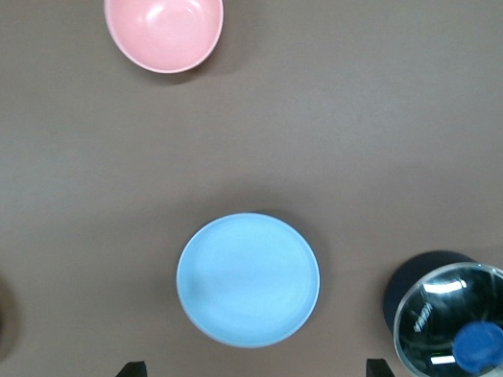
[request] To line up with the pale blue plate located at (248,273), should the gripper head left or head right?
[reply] left
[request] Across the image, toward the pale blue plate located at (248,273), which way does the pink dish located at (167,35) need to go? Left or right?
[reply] right
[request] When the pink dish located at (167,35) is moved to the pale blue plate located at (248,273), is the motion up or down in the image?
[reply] down
